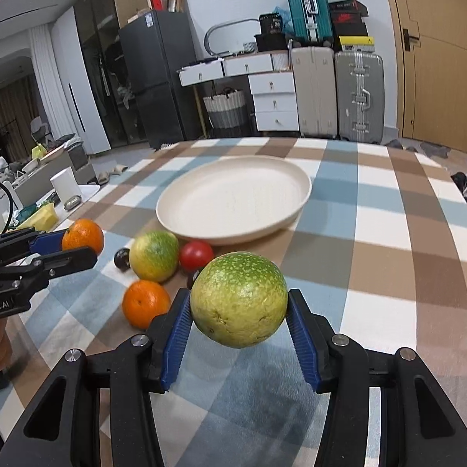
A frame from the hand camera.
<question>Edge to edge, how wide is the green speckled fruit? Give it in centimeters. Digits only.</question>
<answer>4.6</answer>
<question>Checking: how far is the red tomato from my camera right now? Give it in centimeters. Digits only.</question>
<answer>20.9</answer>
